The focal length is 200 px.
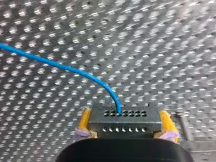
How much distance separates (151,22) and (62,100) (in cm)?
17.7

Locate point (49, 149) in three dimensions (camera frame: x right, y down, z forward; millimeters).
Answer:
(-106, 126, 379)

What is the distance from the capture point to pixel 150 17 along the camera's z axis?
0.249 metres

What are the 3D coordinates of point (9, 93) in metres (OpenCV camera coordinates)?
(-0.151, 0.018, 0.326)

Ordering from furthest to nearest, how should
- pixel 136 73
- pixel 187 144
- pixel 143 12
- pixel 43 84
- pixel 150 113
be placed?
pixel 43 84 → pixel 136 73 → pixel 143 12 → pixel 187 144 → pixel 150 113

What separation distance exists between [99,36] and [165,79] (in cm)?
11.1

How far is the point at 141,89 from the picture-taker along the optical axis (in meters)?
0.299

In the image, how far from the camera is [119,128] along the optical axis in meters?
0.117

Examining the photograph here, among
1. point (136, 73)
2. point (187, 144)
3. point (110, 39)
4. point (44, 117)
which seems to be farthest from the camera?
point (44, 117)

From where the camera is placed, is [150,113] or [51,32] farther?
[51,32]

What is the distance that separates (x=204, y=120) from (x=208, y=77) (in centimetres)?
7.7

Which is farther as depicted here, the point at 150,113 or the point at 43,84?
the point at 43,84

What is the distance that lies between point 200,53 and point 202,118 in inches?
4.38

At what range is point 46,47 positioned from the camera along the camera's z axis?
0.283 meters

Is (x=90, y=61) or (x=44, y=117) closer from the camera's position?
(x=90, y=61)

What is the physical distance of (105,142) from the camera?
0.081 metres

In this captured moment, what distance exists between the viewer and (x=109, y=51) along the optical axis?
27.5 centimetres

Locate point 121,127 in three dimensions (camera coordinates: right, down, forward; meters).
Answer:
(0.008, 0.027, 0.116)

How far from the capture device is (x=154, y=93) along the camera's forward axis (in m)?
0.299

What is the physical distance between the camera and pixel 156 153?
75 millimetres

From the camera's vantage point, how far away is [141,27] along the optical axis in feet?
0.839

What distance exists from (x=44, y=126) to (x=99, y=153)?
300 mm
